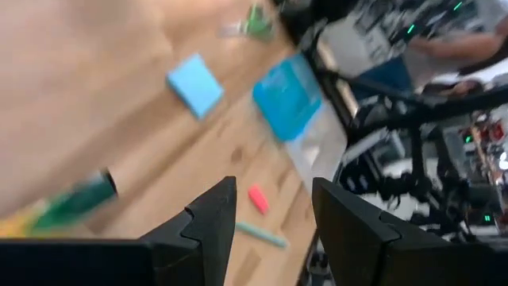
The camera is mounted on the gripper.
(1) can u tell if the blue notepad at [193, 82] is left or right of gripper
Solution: From what I can see, left.
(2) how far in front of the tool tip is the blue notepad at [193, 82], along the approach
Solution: It's 313 millimeters.
